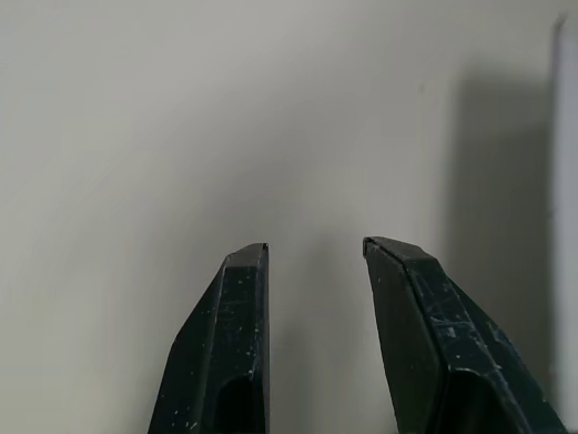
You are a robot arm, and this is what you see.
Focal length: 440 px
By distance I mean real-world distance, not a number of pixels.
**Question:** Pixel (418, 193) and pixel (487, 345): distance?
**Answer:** 3.2 in.

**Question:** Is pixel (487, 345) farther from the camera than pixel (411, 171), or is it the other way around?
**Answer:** Pixel (411, 171).

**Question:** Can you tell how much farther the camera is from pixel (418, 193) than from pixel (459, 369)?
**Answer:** 3.1 in.

